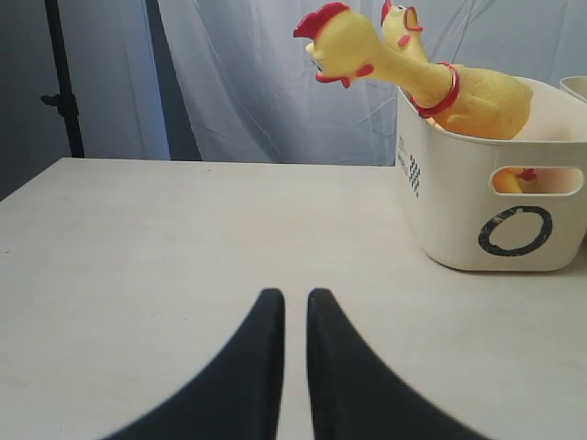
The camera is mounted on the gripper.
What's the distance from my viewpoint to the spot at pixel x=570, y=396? 33.0 cm or so.
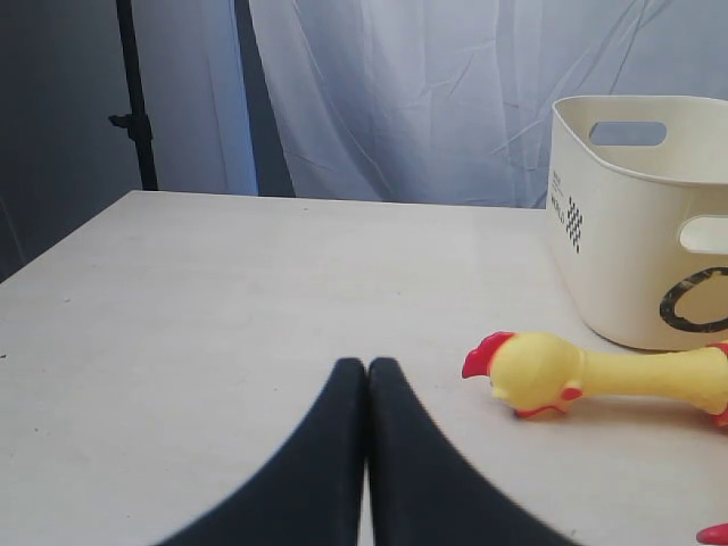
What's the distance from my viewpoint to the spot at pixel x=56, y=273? 56.2 cm or so.
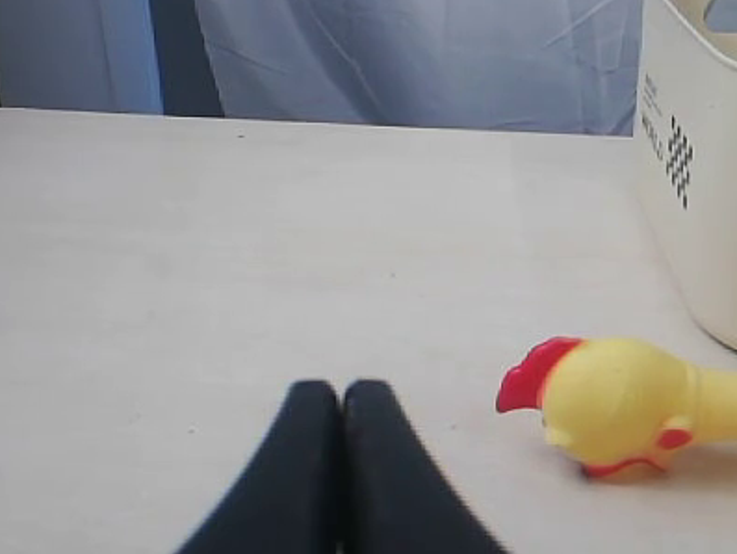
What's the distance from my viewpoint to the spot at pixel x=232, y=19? 95.4 cm or so.
